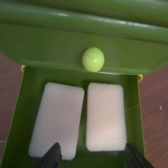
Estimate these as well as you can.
- Say whether the arm needs to shift left or right to align with the pulled-out bottom drawer at [134, 92]. Return JSON.
- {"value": "right"}
- Is the pale sponge at [58, 120] inside 4 centimeters of the manipulator's finger tips? Return JSON.
- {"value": false}
- Work out how far the pulled-out bottom drawer at [134, 92] is from the camera's viewpoint. (in centimetres) Return JSON.
- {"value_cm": 17.9}
